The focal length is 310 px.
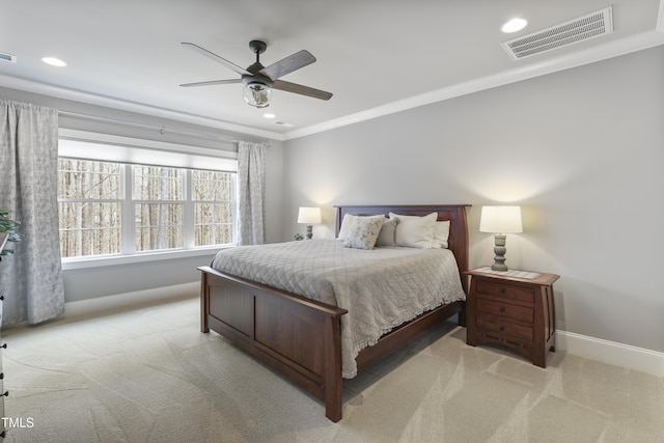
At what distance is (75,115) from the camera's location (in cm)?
369

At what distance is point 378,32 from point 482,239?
2.28 meters

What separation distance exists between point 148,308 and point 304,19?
3.74 m

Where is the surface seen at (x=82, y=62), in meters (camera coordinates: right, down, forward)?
(-2.34, -1.49, 2.95)

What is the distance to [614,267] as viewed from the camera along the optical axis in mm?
2629

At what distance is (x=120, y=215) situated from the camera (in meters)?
4.25

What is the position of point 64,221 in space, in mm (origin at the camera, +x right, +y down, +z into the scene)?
(-3297, 0, 3873)

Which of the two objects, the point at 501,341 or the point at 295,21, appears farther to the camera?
the point at 501,341

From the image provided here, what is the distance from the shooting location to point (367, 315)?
2.13 m

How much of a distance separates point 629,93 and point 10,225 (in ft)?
17.9

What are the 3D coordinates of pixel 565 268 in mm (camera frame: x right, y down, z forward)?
(2133, 426, 2861)

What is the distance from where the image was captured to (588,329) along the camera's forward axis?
9.04 ft

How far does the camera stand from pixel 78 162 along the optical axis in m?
3.98

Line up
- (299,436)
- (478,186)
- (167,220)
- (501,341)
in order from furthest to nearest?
(167,220) > (478,186) > (501,341) > (299,436)

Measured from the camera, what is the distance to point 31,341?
9.83 ft

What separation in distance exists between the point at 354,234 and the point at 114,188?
331cm

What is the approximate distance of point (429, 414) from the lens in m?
1.95

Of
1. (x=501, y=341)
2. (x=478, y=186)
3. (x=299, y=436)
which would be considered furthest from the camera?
(x=478, y=186)

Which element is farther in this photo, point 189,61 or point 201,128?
point 201,128

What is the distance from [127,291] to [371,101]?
4047 mm

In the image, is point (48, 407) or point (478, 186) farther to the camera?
point (478, 186)

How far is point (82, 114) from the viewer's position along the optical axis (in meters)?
3.73

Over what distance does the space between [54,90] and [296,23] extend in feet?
10.1
